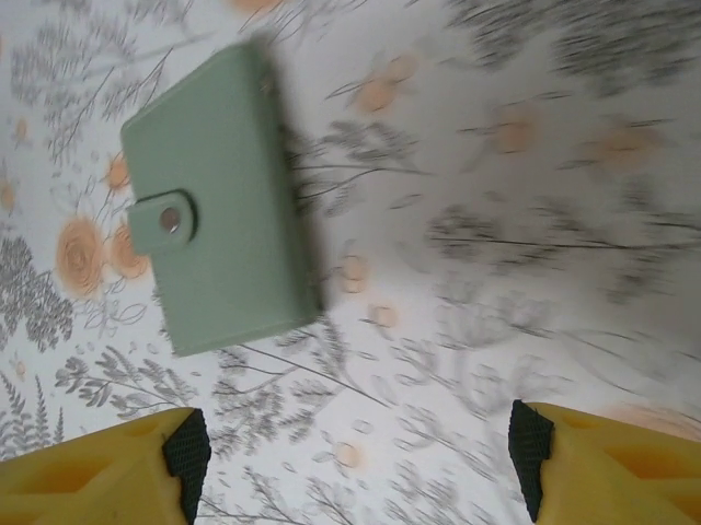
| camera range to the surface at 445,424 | 14.1 centimeters. |
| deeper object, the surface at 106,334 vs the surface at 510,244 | The surface at 106,334. |
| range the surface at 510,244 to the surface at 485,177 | 2.2 centimeters. |
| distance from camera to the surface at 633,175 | 11.4 centimeters. |
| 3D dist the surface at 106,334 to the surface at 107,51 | 14.0 centimeters. |
